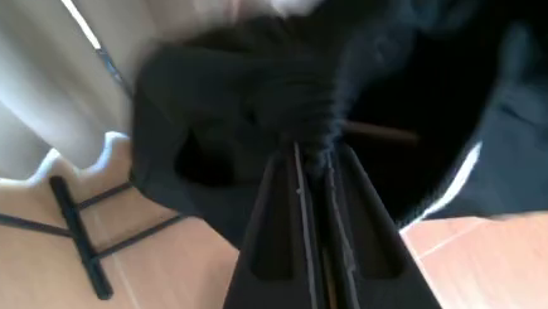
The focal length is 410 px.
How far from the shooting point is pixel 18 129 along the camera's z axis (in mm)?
1046

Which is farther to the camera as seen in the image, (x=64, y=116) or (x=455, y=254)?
(x=455, y=254)

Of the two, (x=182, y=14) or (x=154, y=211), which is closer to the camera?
(x=182, y=14)

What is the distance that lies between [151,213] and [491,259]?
112.6 centimetres

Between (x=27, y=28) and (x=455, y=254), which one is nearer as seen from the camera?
(x=27, y=28)

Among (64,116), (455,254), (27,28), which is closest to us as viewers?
(27,28)

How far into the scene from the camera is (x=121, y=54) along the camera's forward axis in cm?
94.0

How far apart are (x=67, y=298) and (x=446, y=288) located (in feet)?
3.88

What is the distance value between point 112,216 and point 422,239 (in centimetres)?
100.6

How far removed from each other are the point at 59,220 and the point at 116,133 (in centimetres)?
32.3

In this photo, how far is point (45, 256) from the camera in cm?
125.6

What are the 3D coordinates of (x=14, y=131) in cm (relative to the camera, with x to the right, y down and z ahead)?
(-65.1, -5.7, 104.2)

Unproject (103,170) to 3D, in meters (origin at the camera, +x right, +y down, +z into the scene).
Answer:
(-0.550, 0.053, 1.339)

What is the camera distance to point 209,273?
1.28 m

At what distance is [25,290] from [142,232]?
37.8 centimetres

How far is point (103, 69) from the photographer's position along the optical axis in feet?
3.08

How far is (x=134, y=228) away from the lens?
1296 mm

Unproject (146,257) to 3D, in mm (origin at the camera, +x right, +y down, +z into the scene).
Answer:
(-396, 321, 1275)

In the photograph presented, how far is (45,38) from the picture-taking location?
81.5 centimetres

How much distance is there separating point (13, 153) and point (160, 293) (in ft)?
1.87

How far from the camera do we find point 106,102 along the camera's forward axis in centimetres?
108.4

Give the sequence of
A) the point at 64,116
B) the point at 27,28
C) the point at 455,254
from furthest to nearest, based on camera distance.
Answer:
the point at 455,254
the point at 64,116
the point at 27,28

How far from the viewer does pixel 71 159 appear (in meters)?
1.21
